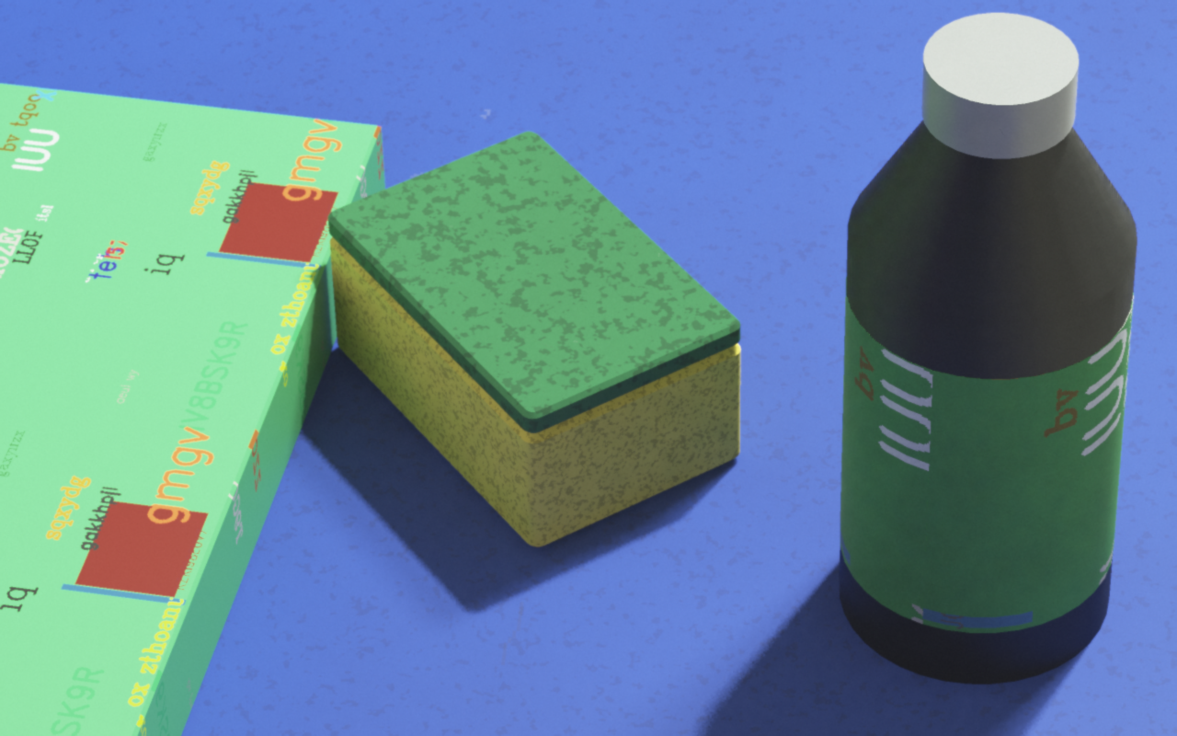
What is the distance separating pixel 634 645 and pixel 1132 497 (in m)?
0.118

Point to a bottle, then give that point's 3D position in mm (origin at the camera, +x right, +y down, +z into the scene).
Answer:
[985,369], at (78, 0, 864)

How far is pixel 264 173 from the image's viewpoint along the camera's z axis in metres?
1.015

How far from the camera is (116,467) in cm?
93.8

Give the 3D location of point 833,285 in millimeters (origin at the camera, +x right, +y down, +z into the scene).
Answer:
(57, -19, 1022)

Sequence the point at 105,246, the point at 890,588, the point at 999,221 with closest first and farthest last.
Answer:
the point at 999,221
the point at 890,588
the point at 105,246

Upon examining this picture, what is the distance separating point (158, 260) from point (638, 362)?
0.122m

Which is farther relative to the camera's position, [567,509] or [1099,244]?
[567,509]

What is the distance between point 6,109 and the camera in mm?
1036

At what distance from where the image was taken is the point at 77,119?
1.033m

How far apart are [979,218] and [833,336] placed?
157mm

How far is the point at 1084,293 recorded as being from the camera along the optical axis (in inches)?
33.87

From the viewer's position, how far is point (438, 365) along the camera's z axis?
37.75 inches

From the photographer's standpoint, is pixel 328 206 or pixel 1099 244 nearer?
pixel 1099 244

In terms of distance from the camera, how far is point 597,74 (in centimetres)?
108.6

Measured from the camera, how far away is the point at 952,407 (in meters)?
0.872

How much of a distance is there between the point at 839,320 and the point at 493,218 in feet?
0.290

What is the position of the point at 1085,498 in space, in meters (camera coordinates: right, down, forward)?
(0.101, 0.027, 0.896)
